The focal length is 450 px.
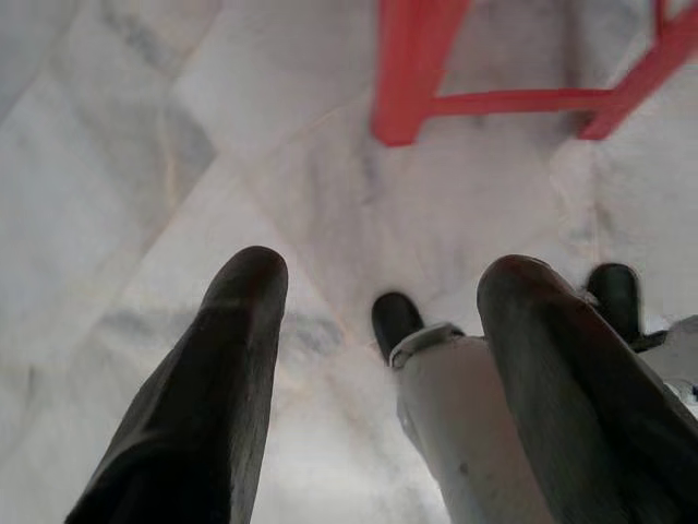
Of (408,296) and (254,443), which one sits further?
(408,296)

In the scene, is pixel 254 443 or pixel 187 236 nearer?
pixel 254 443

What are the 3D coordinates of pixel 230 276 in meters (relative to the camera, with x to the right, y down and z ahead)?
(-0.024, 0.003, 0.091)

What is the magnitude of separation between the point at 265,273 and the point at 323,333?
1.922 ft

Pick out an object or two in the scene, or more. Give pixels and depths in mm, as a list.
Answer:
- marble floor (131, 164): 700 mm

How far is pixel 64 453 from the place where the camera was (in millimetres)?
725

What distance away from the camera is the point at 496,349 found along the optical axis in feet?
0.320

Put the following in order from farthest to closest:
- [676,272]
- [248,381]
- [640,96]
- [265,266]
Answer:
[676,272] → [640,96] → [265,266] → [248,381]

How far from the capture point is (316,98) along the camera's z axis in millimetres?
668

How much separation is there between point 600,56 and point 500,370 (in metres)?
0.703

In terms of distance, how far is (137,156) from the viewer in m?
0.698

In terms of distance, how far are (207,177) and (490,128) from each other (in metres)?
0.430

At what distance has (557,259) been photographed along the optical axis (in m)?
0.640

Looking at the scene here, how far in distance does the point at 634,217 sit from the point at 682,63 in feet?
0.827

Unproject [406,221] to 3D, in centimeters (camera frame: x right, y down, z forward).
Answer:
(8.3, -6.1, 65.7)

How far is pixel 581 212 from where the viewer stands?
637mm

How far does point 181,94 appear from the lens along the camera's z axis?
0.690 meters

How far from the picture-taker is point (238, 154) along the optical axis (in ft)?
2.236
